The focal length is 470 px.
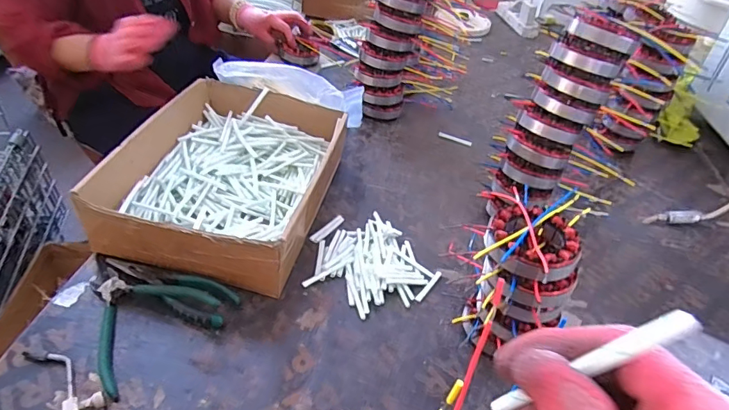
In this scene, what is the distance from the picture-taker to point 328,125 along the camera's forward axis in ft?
2.435

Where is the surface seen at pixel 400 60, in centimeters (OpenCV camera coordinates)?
(6.2, -25.3, 82.4)

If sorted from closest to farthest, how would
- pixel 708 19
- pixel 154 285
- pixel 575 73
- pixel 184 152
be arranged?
pixel 154 285, pixel 575 73, pixel 184 152, pixel 708 19

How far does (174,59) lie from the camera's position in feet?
3.369

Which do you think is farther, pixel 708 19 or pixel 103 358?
pixel 708 19

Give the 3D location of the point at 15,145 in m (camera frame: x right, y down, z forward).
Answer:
(-0.745, -0.126, 1.005)

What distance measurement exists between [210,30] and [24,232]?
0.606 m

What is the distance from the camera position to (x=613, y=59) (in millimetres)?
580

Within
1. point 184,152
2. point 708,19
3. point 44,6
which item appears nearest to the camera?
point 184,152

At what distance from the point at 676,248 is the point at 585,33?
35.8 centimetres

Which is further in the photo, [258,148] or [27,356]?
[258,148]

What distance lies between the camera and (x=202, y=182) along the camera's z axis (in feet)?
2.080

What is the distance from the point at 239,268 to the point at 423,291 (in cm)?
22.1

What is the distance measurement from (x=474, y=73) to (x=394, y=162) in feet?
1.399

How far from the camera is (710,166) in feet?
2.862

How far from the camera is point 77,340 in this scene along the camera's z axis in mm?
472

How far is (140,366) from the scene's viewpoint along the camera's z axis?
462 mm

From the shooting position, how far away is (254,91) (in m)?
0.733

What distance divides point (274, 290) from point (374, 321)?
11.9 cm

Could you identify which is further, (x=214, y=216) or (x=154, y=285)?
(x=214, y=216)

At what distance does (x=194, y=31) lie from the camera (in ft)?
3.430

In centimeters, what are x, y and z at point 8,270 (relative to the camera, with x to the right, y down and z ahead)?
(-68.7, 12.5, 90.7)

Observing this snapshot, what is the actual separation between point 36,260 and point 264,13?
664mm
